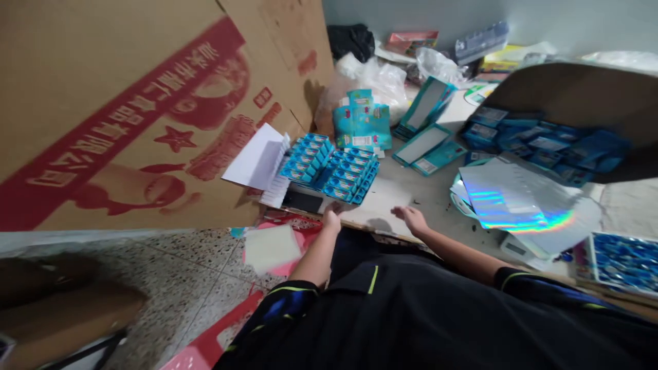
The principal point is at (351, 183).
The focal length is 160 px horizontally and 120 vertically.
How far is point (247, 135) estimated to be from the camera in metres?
0.457

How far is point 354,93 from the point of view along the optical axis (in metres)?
0.614

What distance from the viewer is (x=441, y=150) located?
65.7 cm

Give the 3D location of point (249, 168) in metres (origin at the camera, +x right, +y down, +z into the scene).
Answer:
(-0.314, -0.063, 0.506)

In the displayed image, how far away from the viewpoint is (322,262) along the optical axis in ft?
1.327

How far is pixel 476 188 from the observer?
20.43 inches

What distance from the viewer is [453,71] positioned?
0.725 metres

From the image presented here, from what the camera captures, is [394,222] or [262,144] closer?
[262,144]

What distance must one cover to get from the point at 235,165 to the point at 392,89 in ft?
2.175

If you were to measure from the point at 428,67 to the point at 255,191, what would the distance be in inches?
39.13

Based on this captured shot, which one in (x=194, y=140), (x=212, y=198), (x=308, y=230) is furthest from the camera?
(x=308, y=230)

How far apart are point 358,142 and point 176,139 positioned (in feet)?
1.706

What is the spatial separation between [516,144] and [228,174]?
3.281 feet

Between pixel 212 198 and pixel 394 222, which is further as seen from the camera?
pixel 394 222

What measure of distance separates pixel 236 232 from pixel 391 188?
1.123 meters

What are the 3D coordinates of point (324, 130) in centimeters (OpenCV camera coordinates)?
(-12.4, -32.0, 74.3)

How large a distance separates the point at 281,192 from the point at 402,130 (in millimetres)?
595

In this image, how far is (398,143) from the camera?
729 mm

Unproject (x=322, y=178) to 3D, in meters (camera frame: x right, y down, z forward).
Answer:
(-0.106, -0.023, 0.598)

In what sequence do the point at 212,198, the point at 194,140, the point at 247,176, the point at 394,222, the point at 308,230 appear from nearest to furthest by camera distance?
the point at 194,140
the point at 212,198
the point at 247,176
the point at 394,222
the point at 308,230

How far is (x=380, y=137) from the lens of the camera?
2.164 ft

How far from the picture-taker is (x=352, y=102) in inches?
24.74

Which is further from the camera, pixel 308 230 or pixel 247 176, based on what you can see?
pixel 308 230
